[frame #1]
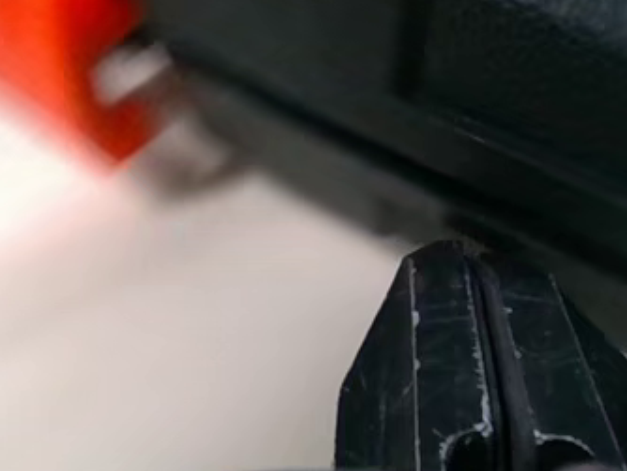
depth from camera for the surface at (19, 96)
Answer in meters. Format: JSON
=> {"answer_m": 0.113}
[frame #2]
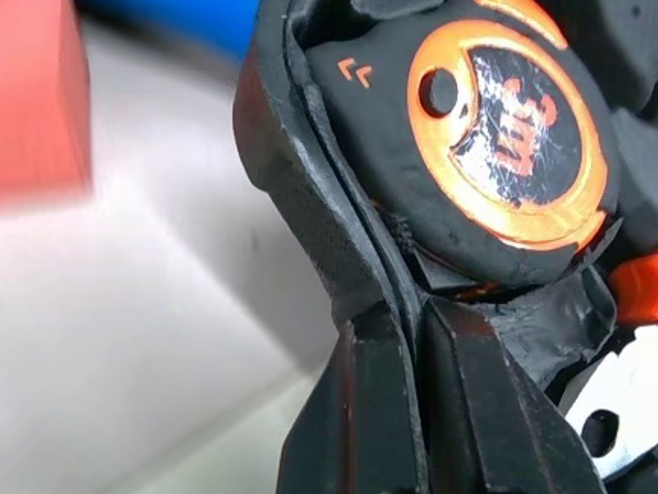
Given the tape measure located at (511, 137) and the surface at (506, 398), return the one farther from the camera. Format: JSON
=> {"answer": "tape measure located at (511, 137)"}
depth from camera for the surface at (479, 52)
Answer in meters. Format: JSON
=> {"answer_m": 0.107}
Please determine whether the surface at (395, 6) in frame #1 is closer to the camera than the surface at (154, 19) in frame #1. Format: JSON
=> {"answer": true}
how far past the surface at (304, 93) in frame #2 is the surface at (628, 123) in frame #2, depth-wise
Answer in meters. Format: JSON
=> {"answer_m": 0.032}
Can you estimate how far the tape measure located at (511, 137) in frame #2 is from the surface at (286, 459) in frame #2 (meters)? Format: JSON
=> {"answer_m": 0.069}
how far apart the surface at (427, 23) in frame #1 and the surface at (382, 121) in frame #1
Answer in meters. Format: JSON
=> {"answer_m": 0.015}
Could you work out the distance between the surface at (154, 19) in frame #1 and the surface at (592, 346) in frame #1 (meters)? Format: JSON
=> {"answer_m": 0.070}
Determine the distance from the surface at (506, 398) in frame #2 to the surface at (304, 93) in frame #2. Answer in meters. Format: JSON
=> {"answer_m": 0.053}
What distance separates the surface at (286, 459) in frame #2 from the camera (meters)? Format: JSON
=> {"answer_m": 0.066}
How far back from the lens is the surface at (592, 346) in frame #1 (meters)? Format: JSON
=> {"answer_m": 0.074}
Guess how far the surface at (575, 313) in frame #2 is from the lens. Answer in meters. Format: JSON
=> {"answer_m": 0.112}
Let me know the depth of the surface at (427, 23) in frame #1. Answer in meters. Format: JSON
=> {"answer_m": 0.074}
